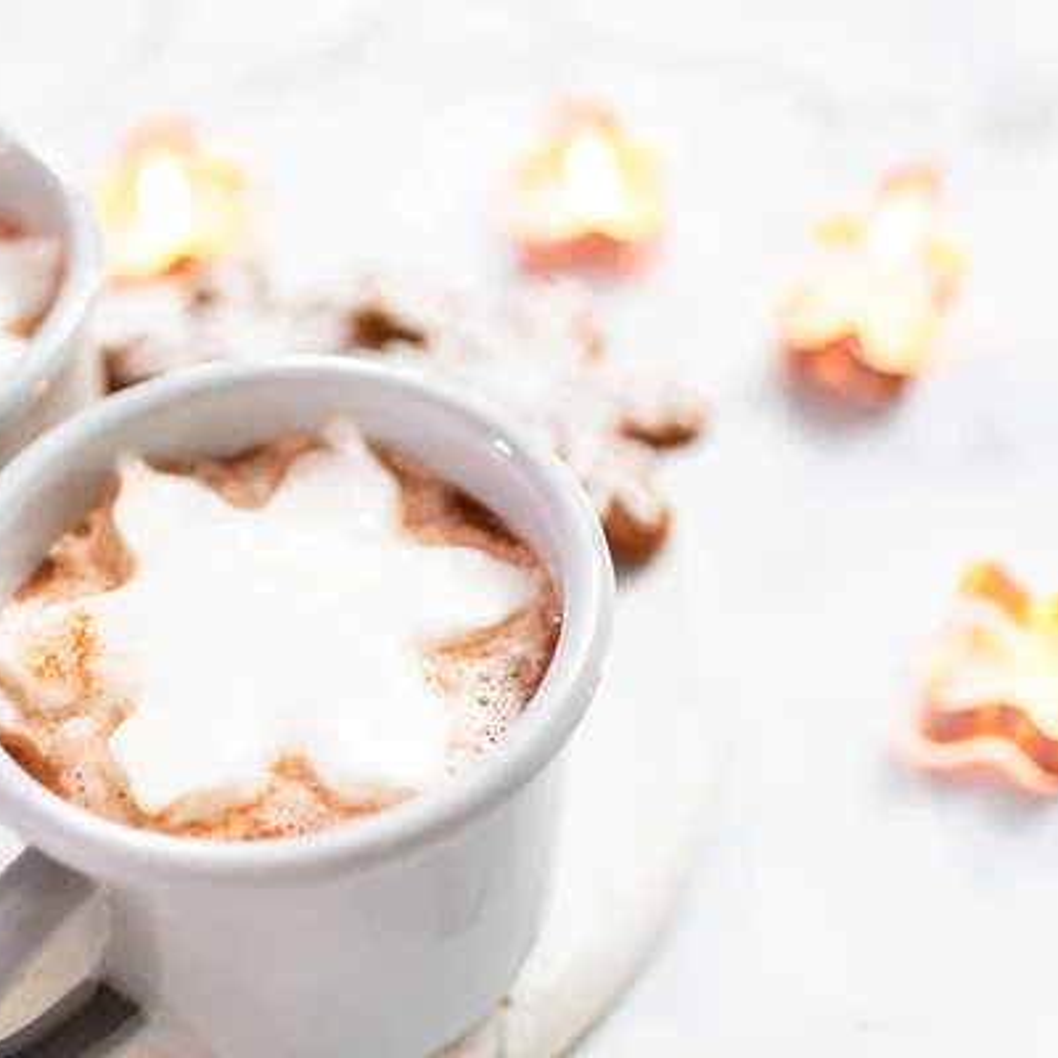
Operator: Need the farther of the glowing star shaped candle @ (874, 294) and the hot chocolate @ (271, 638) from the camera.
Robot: The glowing star shaped candle
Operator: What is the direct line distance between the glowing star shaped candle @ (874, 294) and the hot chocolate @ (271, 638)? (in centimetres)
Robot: 15.6 cm
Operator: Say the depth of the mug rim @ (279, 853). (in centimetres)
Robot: 33.8 cm
